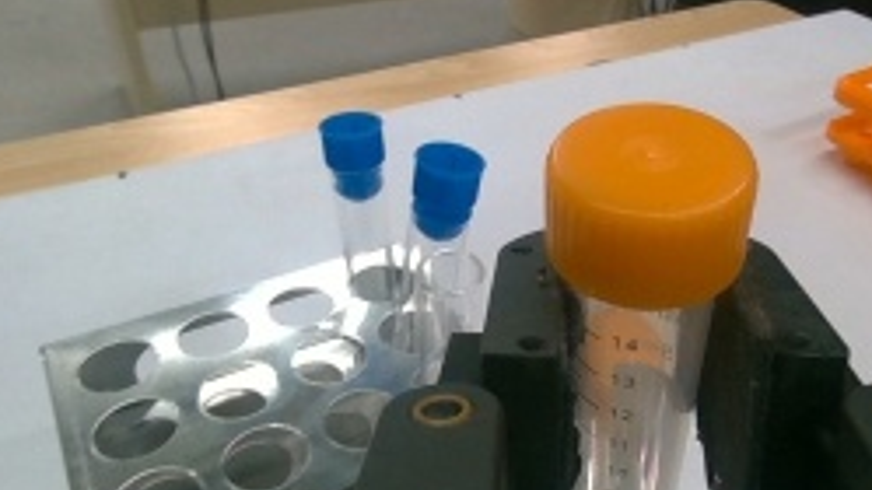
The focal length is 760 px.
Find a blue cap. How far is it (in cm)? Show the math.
Position in the image: (450, 166)
Edge pixels: (450, 145), (450, 236)
Size in pixels = 236 − 145 = 91 px
Physical size ≈ 2.1 cm
Distance = focal length × physical size / size in pixels = 760 × 2.1 / 91 = 17.5 cm
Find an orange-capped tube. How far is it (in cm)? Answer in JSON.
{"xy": [649, 169], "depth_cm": 8.6}
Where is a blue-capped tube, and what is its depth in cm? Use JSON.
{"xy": [351, 131], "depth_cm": 19.0}
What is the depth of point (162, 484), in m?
0.163
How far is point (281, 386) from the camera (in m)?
0.188
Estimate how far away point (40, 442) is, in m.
0.257
